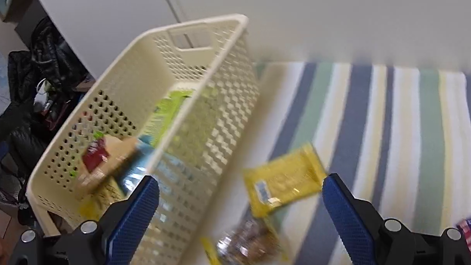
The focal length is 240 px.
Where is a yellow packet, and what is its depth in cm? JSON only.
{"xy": [294, 176], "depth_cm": 21.2}
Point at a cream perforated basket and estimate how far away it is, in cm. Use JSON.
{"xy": [203, 55], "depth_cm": 30.6}
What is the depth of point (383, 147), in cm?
20.8
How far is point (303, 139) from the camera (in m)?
0.247
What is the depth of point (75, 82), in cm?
79.7
